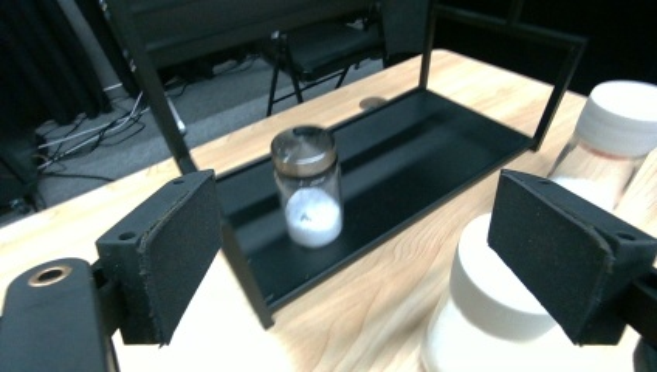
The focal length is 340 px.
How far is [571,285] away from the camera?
73mm

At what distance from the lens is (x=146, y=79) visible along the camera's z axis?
0.199 metres

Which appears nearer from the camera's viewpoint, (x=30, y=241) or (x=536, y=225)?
(x=536, y=225)

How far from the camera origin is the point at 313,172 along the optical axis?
0.266 metres

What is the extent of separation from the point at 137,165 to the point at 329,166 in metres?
1.609

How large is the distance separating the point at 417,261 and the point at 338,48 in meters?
1.156

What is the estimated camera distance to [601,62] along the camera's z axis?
81.8cm

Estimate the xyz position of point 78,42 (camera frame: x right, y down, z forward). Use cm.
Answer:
(-133.0, -76.7, 177.4)

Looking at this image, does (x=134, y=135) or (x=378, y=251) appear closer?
(x=378, y=251)

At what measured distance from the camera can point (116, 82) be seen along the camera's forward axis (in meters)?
2.024

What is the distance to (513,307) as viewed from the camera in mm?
144

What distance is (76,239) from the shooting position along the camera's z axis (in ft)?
1.132

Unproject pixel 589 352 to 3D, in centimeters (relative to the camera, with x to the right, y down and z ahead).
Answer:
(18.1, 11.5, 23.1)

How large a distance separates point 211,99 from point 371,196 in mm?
1913

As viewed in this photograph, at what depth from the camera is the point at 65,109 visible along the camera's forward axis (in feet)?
6.067

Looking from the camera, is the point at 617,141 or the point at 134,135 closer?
the point at 617,141

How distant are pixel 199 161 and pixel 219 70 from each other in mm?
2126

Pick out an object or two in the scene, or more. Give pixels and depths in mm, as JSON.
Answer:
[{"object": "white container", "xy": [485, 309], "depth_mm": 156}, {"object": "jar", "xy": [307, 186], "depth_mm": 273}]
